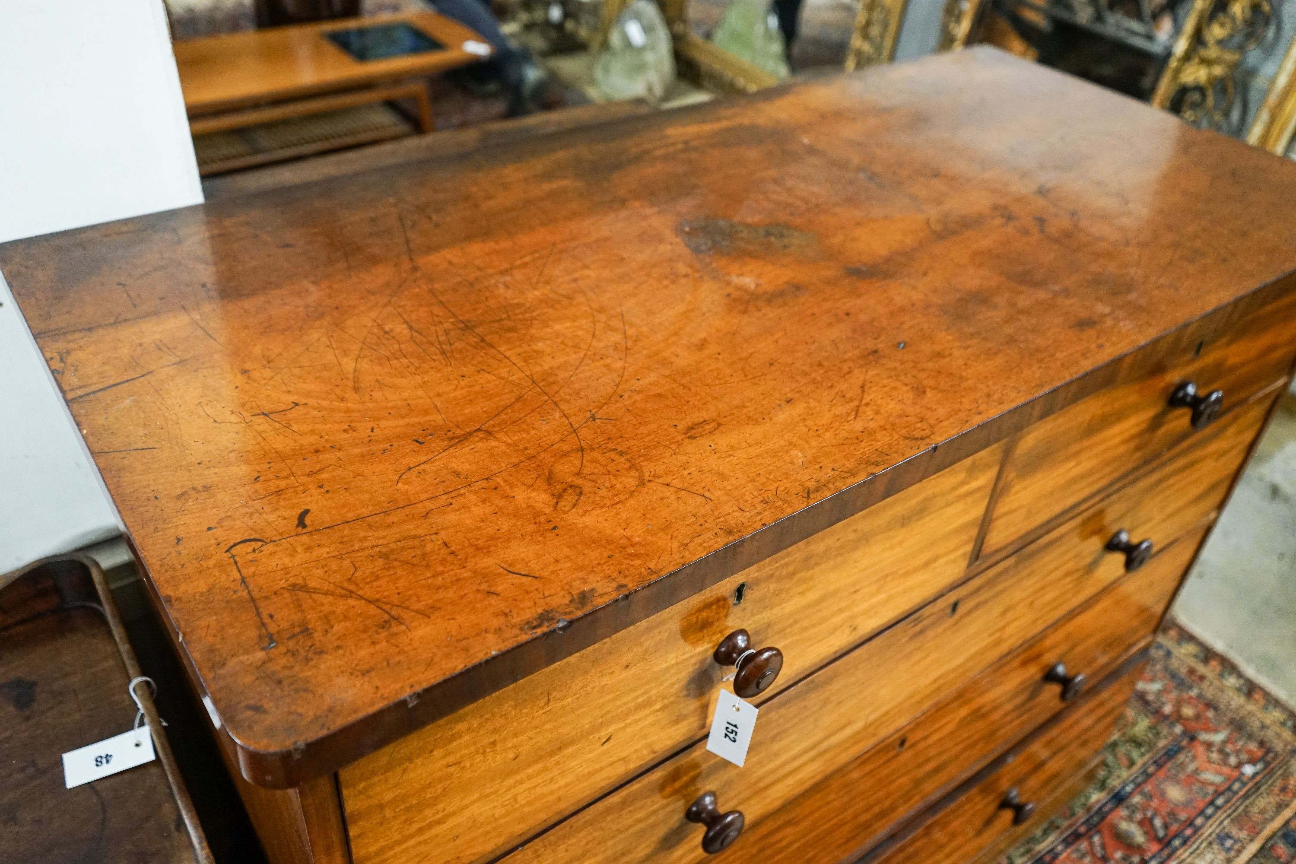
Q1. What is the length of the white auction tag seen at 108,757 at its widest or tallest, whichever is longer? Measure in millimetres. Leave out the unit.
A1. 52

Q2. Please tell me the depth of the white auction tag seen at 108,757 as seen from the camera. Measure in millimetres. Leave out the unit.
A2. 756

